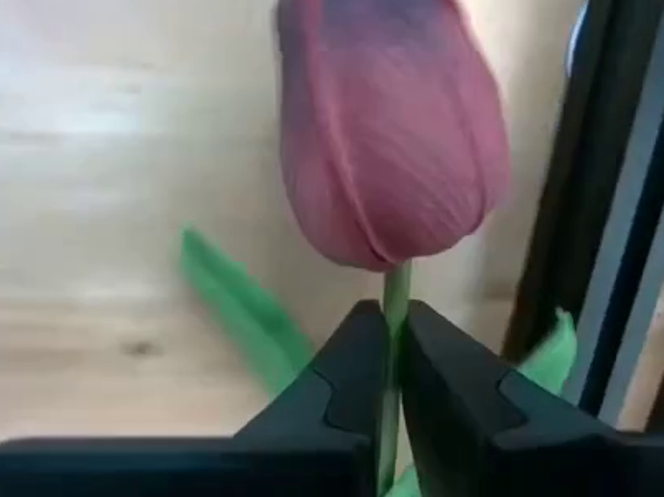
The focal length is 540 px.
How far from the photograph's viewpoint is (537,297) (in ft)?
0.399

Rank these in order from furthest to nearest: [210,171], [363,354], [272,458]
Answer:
[210,171] > [363,354] > [272,458]

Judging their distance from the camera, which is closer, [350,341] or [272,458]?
[272,458]

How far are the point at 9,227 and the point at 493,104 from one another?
0.290 ft

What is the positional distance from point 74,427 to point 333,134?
0.276 ft

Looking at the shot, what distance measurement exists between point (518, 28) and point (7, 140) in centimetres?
9.7

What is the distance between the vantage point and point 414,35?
0.082 metres

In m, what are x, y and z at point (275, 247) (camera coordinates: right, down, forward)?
(-0.011, 0.000, 0.110)

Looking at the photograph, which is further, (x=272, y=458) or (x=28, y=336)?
(x=28, y=336)

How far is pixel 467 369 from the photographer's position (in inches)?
2.92

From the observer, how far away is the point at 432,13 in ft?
0.274

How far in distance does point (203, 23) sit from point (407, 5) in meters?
0.036

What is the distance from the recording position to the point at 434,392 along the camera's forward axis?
0.255ft

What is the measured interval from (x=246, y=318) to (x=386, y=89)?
2.18 inches

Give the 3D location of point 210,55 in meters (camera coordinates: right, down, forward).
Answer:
(-0.022, -0.034, 0.095)

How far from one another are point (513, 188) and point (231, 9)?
0.228 feet

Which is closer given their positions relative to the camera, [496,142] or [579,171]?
[496,142]

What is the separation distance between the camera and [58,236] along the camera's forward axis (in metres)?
0.100

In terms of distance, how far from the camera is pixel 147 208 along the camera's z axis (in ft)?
0.334

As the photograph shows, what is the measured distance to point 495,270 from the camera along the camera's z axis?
4.91 inches

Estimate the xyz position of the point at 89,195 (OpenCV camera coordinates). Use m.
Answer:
(-0.044, -0.010, 0.099)

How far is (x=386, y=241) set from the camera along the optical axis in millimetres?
86

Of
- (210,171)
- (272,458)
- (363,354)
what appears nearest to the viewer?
(272,458)
